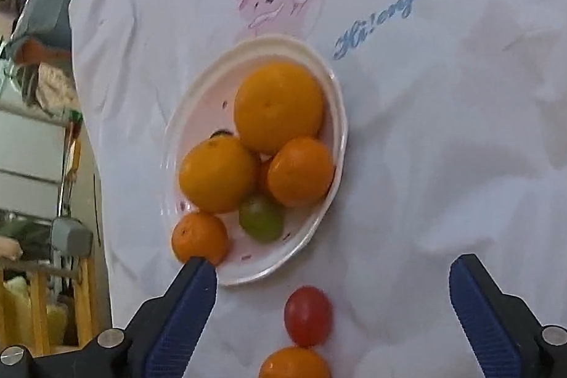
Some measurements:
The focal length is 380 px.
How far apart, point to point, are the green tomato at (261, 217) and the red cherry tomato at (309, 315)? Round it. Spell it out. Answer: eight centimetres
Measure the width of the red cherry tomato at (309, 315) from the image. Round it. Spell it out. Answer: three centimetres
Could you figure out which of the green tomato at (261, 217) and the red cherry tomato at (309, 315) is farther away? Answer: the green tomato
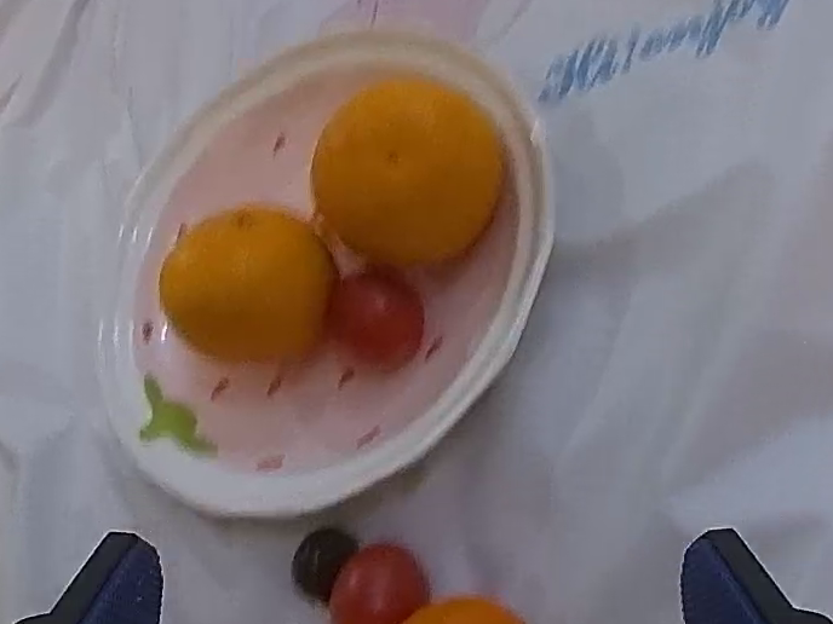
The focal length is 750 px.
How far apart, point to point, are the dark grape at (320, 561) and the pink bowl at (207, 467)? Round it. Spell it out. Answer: six centimetres
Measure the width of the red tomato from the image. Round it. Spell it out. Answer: three centimetres
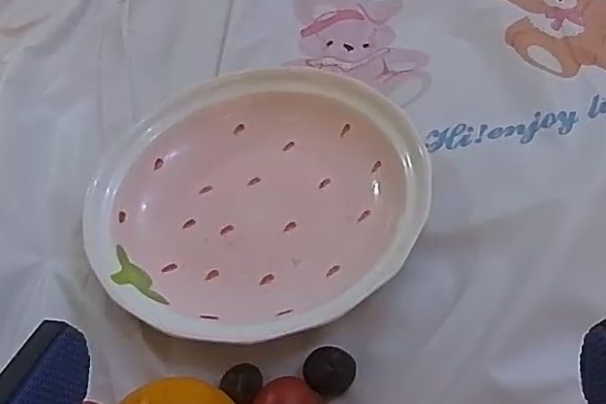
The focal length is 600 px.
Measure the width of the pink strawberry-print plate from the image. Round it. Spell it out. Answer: twenty centimetres
